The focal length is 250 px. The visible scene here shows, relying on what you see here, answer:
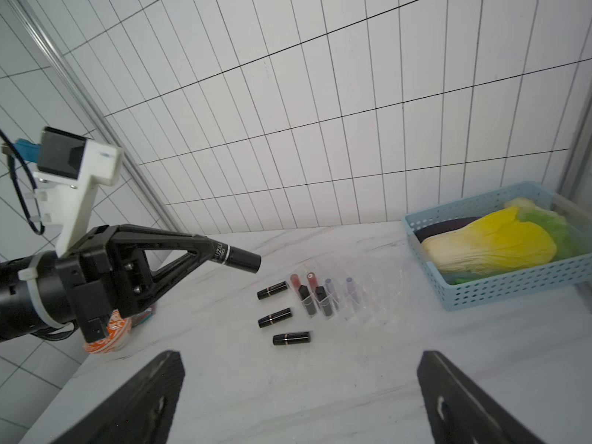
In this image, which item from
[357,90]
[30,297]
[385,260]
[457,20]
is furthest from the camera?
[385,260]

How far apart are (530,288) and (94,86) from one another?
3.789 ft

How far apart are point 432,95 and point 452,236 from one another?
282 mm

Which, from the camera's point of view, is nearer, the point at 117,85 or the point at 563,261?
the point at 563,261

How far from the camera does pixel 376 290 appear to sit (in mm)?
560

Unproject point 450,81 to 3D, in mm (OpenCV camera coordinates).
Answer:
(315, -265, 500)

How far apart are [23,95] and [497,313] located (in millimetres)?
1167

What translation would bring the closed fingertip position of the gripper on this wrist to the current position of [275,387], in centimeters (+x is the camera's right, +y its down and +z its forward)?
(-4.1, 24.2, 37.7)

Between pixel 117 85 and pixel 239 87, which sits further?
pixel 117 85

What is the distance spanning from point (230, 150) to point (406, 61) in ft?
1.62

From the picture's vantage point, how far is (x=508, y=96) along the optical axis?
479 mm

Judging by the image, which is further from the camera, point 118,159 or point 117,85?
point 117,85

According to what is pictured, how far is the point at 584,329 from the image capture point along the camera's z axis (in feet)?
1.29

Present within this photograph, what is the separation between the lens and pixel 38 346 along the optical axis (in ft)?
2.07

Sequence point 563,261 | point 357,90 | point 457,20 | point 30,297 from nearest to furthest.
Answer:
point 30,297 → point 563,261 → point 457,20 → point 357,90

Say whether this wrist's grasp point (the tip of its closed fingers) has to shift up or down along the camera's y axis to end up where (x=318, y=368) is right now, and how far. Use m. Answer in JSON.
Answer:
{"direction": "down", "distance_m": 0.210}

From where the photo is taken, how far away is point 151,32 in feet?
1.97

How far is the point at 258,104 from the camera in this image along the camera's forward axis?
2.097ft

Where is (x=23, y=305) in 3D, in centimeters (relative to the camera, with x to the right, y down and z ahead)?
(-21.2, 6.0, 19.5)

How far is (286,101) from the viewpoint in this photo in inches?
24.33

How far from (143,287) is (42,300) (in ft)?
0.23

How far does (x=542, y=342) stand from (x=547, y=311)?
0.200ft

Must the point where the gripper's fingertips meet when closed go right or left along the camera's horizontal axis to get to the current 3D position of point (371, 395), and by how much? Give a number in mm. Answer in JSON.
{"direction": "right", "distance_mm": 126}

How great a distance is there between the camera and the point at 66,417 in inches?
21.92

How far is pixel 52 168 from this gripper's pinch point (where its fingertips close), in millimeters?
231

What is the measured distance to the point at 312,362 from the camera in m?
0.49

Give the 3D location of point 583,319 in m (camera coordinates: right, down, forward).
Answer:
(0.474, 0.150, 0.402)
